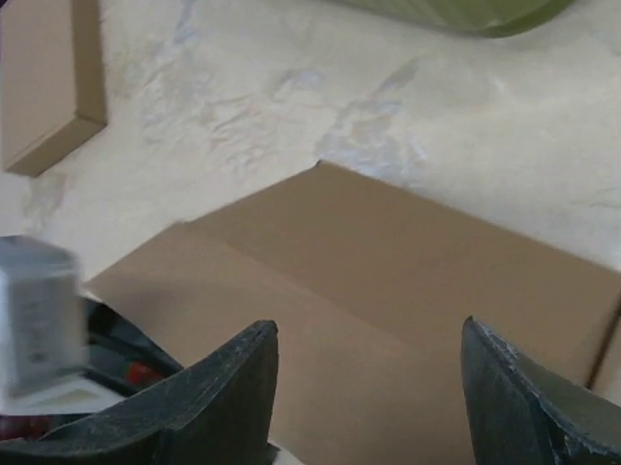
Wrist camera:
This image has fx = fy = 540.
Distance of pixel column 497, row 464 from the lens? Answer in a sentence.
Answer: Along the camera's viewing axis, pixel column 497, row 464 is 10.1 cm out.
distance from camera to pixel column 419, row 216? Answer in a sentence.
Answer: Along the camera's viewing axis, pixel column 419, row 216 is 27.8 cm out.
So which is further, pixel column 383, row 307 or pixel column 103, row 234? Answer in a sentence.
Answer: Comparing pixel column 383, row 307 with pixel column 103, row 234, the object at greater depth is pixel column 103, row 234.
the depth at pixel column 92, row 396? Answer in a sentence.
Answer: The depth of pixel column 92, row 396 is 18.8 cm.
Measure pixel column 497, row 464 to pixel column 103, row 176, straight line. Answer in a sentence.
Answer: A string stretched from pixel column 497, row 464 to pixel column 103, row 176 would measure 49.6 cm.
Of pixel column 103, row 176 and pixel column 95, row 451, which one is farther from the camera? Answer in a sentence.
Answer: Comparing pixel column 95, row 451 with pixel column 103, row 176, the object at greater depth is pixel column 103, row 176.
